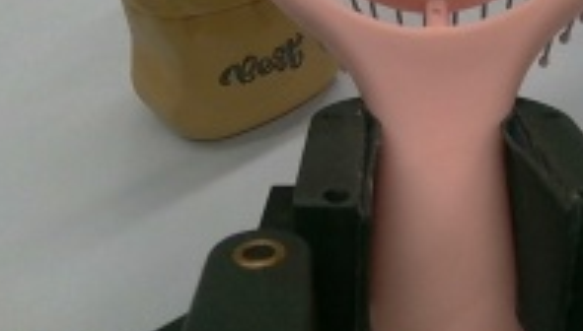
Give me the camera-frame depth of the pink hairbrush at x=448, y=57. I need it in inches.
3.3in, roughly.
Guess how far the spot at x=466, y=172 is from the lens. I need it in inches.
About 3.2in.
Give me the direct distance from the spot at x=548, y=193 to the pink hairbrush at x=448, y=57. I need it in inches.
That's roughly 0.9in.
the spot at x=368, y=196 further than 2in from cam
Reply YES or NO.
YES
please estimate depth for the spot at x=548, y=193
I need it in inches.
Approximately 2.7in.
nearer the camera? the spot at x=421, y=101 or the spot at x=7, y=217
The spot at x=421, y=101 is closer.
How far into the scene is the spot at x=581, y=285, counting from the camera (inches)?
I'd estimate 2.6in.
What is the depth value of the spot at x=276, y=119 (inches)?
It's 10.4in away.
